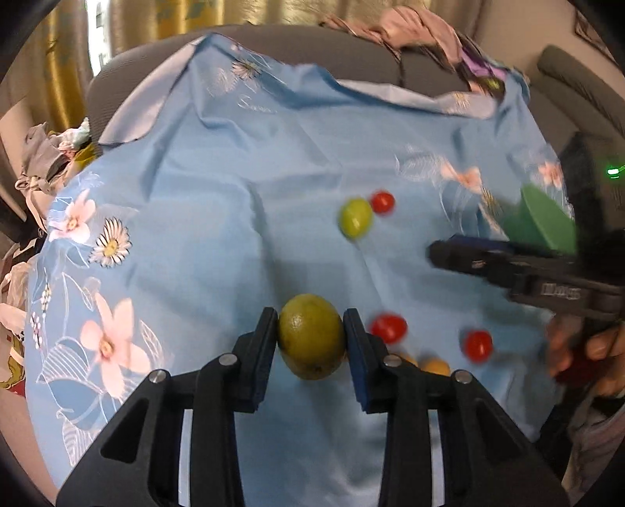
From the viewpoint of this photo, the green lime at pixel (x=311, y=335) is 3.9 inches away.
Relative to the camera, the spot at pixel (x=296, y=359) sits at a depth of 3.9 inches.
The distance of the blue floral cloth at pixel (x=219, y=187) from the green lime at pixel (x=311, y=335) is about 7.3 inches.
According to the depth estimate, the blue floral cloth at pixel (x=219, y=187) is 8.7 inches from the camera.
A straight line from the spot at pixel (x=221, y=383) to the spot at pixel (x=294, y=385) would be 3.7 inches long.
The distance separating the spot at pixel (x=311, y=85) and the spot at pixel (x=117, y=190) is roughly 15.6 inches.
